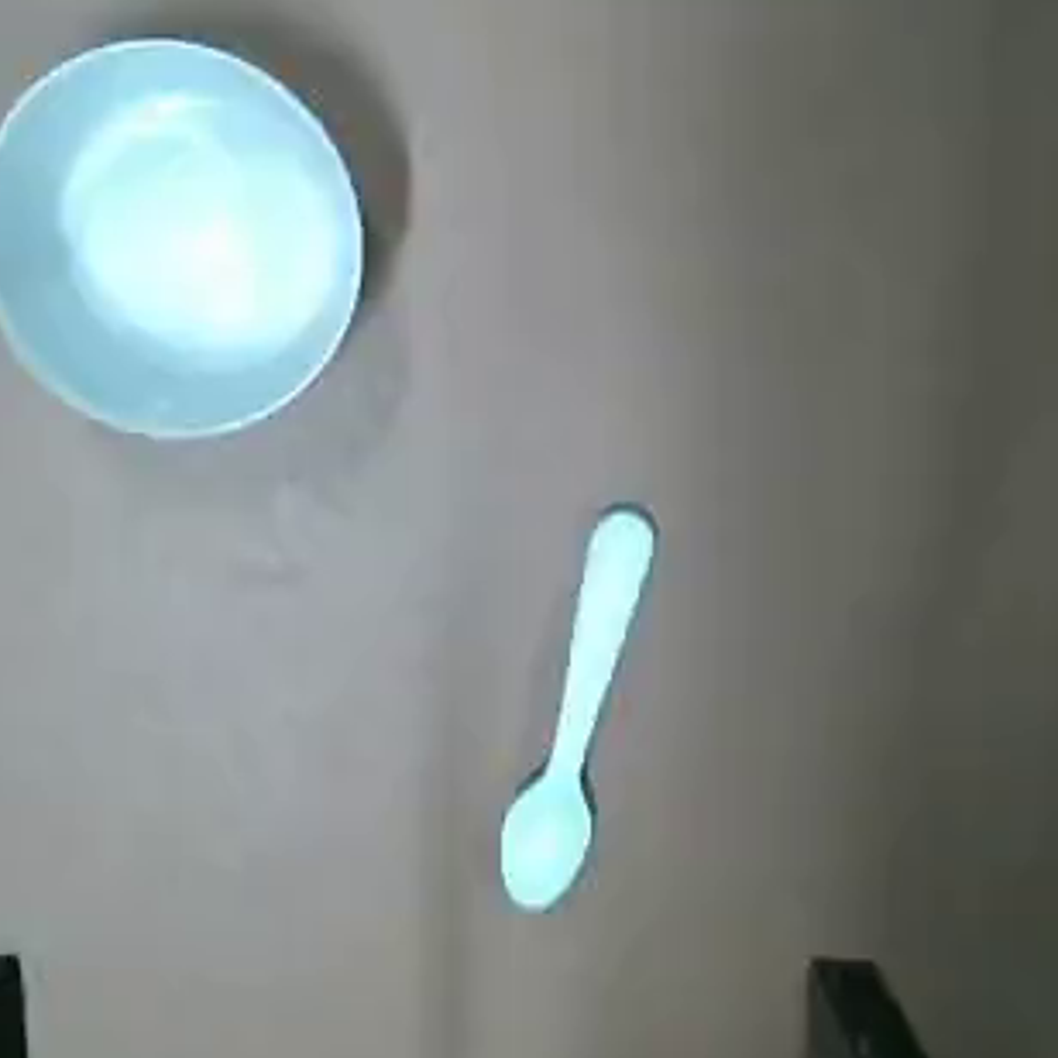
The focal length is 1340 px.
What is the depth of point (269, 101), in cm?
41.9
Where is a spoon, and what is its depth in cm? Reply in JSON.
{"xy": [551, 819], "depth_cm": 51.5}
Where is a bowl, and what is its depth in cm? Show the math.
Pixel: (170, 235)
Edges: (168, 42), (168, 437)
Apparent size = 437 - 42 = 395 px
True size: about 12.4 cm
Distance = focal length * true size / apparent size = 1340 * 12.4 / 395 = 42.1 cm
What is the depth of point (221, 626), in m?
0.50
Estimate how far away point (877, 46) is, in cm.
42.9
